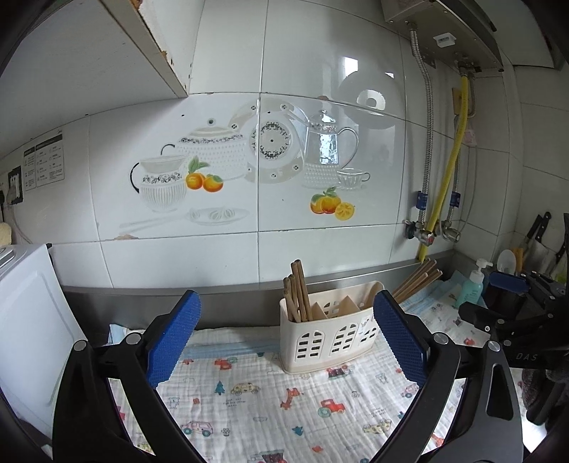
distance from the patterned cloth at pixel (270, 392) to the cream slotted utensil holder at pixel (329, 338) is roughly 14.0 cm
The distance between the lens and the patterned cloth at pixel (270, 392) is 29.7 cm.
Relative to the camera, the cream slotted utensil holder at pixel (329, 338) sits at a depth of 31.6 cm.
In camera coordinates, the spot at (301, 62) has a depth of 31.6 cm.
